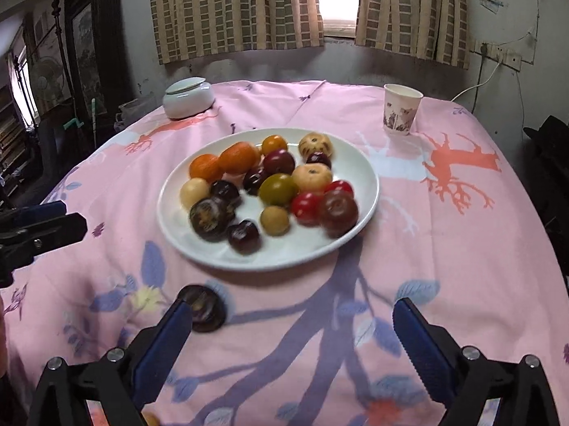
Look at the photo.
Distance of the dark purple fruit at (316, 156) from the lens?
roughly 0.304 m

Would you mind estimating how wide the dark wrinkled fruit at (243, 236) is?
roughly 0.029 m

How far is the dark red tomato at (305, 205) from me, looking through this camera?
roughly 0.245 m

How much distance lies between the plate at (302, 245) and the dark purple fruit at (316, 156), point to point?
roughly 0.126 m

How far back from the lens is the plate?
roughly 0.241 m

